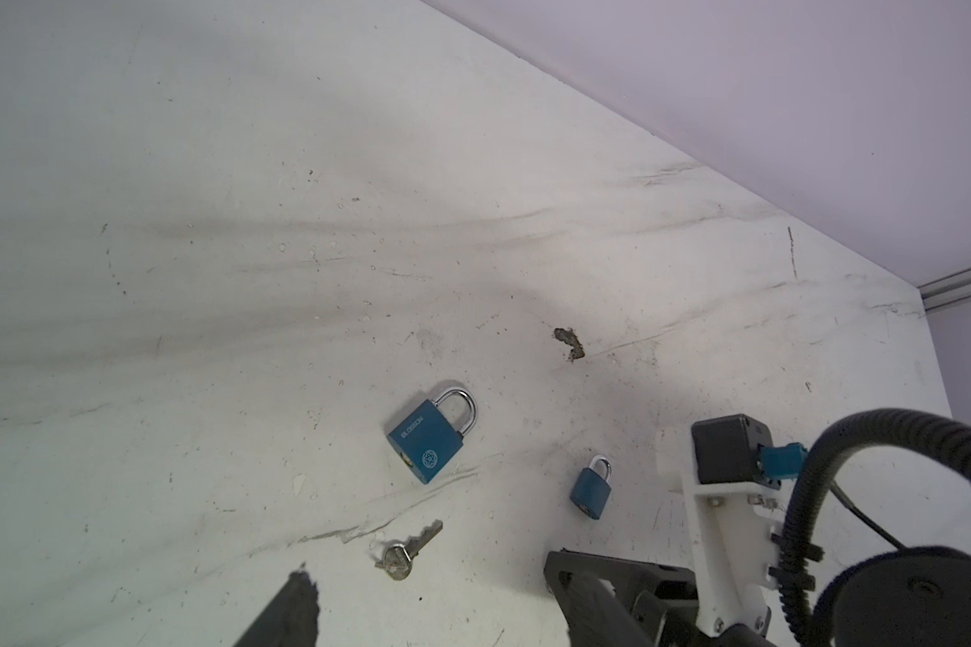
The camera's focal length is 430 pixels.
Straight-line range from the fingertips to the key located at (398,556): 18 cm.
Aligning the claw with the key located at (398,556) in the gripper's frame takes 3 cm to the left and 13 cm down.
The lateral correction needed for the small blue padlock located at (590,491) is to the right.
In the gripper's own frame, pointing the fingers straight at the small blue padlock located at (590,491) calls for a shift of 10 cm to the right and 13 cm down.
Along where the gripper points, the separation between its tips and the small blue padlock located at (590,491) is 17 cm.
